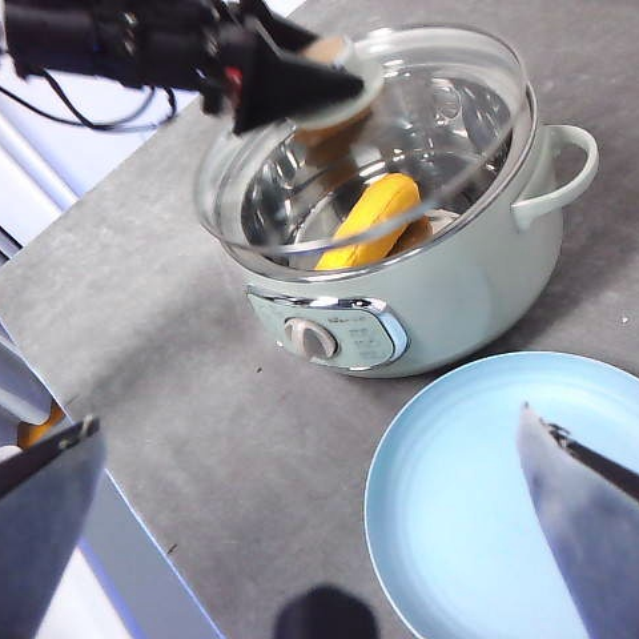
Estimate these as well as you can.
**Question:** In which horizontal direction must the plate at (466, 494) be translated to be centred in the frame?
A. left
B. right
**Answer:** A

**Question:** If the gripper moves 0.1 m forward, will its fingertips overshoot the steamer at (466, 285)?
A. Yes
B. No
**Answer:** B

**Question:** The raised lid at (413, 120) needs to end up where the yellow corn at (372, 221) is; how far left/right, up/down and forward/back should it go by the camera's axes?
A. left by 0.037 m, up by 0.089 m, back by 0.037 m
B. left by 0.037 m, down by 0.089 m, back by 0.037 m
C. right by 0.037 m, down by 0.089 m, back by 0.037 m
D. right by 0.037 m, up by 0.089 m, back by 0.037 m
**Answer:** B

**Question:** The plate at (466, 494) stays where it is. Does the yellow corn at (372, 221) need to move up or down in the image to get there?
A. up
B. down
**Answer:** B

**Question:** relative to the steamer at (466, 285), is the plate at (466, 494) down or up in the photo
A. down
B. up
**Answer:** A

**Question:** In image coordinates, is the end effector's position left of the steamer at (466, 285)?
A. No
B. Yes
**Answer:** B

